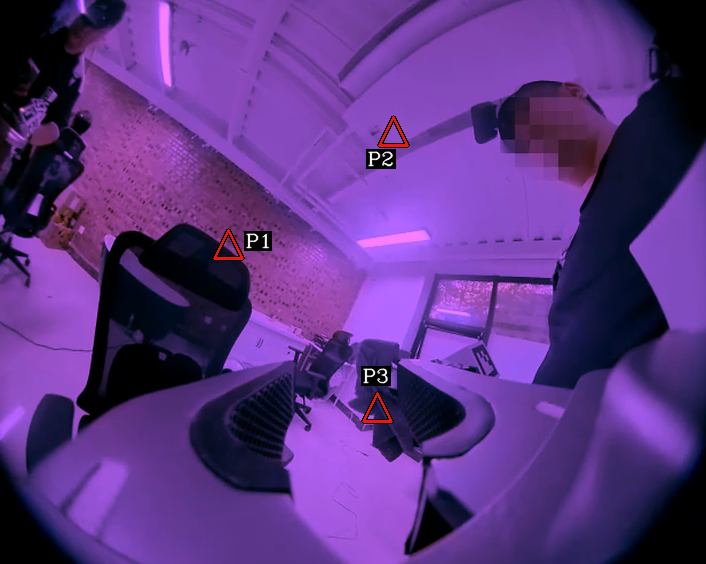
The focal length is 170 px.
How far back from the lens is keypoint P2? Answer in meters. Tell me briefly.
The range from the camera to keypoint P2 is 1.11 meters.
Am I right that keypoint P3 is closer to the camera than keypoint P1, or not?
Yes
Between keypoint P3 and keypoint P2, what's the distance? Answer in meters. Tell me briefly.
The real-world distance between keypoint P3 and keypoint P2 is approximately 1.67 meters.
